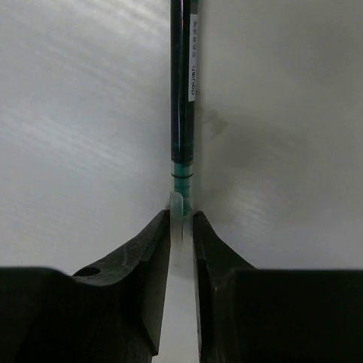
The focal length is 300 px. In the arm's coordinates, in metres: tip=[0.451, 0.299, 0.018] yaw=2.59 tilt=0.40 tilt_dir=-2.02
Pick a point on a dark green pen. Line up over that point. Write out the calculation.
Dark green pen: pixel (184, 91)
Going straight down, the gripper lands at: (180, 217)
Error right in the picture ≈ 0.003 m
Error up in the picture ≈ 0.063 m
Picture right, in the arm's axes = (cos(yaw), sin(yaw)) = (cos(2.59), sin(2.59)) = (-0.852, 0.524)
Picture up, in the arm's axes = (-sin(yaw), cos(yaw)) = (-0.524, -0.852)
Move = error right × picture right + error up × picture up = 0.003 × (-0.852, 0.524) + 0.063 × (-0.524, -0.852) = (-0.036, -0.052) m
New position = tip + move = (0.451, 0.299) + (-0.036, -0.052) = (0.415, 0.247) m
Length of the move = √((-0.036)² + (-0.052)²) = 0.063 m
Lined up already (within 0.02 m)? 0.063 ≥ 0.02, so no
